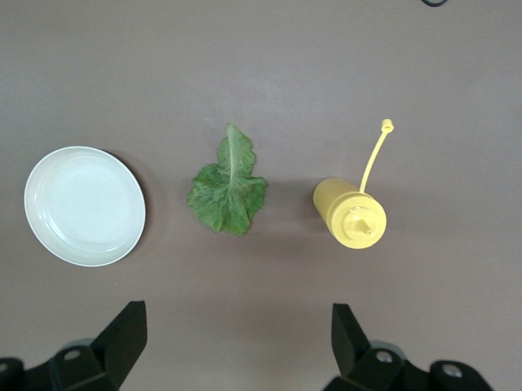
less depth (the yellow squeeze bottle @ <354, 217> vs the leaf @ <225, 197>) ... yellow squeeze bottle
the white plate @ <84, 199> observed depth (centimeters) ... 52
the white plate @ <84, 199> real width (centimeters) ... 20
